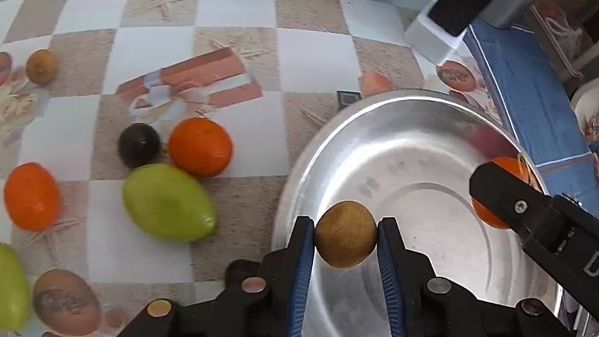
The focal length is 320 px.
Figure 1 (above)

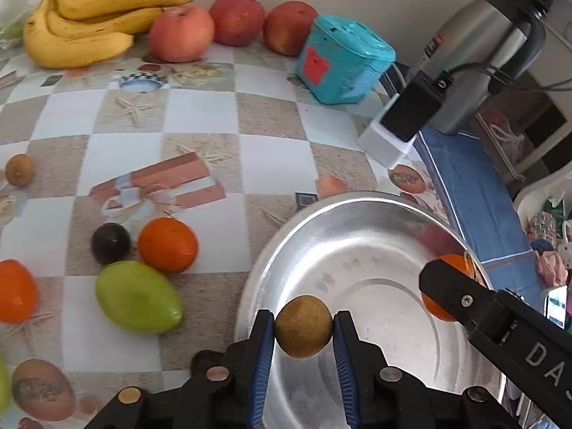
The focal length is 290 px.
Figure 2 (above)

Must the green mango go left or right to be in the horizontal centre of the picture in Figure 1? right
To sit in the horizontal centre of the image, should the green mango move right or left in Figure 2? right
